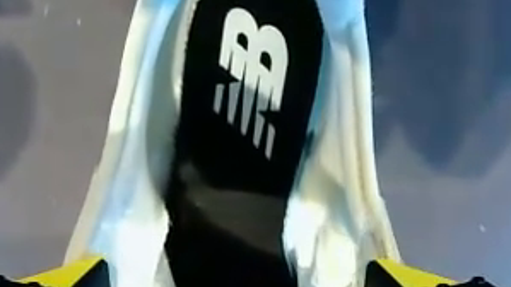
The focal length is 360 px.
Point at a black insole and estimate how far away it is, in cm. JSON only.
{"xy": [255, 38], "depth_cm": 13.8}
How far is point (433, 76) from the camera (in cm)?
18.4
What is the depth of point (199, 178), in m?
0.159
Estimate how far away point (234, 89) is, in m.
0.147
